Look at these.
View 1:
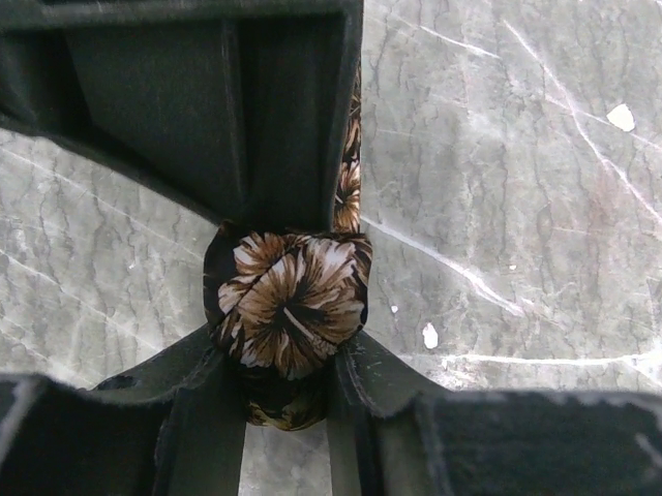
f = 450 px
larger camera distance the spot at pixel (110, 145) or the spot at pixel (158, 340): The spot at pixel (158, 340).
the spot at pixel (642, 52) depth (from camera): 17.1 centimeters.
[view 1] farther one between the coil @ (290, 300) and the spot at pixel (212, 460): The coil @ (290, 300).
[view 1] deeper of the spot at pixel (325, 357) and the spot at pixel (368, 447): The spot at pixel (325, 357).
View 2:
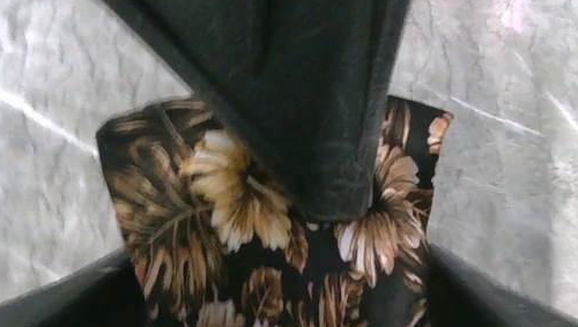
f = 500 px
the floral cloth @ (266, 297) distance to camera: 9.2 centimeters.
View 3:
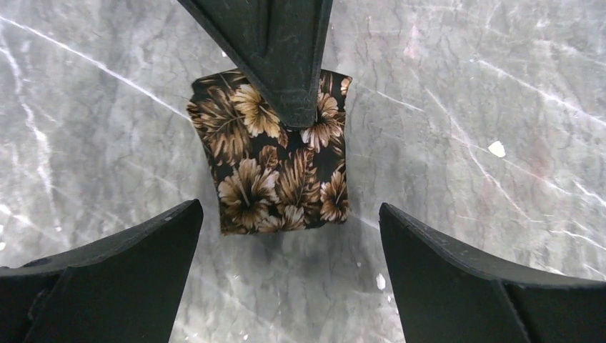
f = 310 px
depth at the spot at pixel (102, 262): 7.6 centimeters.
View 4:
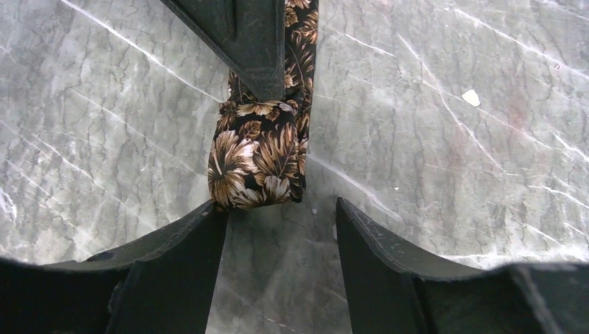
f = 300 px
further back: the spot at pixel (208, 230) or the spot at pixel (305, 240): The spot at pixel (305, 240).
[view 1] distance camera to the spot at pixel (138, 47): 8.5 centimeters.
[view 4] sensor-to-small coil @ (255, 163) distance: 12.1 centimeters.
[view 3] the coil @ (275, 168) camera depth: 13.2 centimeters.
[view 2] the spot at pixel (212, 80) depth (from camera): 8.6 centimeters.
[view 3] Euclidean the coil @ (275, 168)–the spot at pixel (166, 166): 9.3 centimeters.
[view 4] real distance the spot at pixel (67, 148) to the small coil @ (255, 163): 11.9 centimeters.
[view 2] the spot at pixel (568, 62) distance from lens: 16.4 centimeters.
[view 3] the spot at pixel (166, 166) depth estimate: 19.0 centimeters.
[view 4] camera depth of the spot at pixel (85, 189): 15.9 centimeters.
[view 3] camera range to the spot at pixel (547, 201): 18.0 centimeters.
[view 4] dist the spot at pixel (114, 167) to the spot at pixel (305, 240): 11.0 centimeters.
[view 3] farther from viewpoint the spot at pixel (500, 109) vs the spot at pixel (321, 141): The spot at pixel (500, 109).
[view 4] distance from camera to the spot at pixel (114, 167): 16.2 centimeters.
